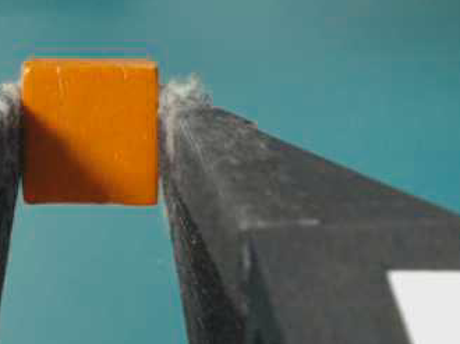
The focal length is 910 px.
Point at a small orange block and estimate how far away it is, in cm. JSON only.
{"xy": [91, 109], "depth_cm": 15.8}
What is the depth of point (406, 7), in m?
0.368
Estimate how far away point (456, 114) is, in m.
0.350
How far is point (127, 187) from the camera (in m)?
0.159
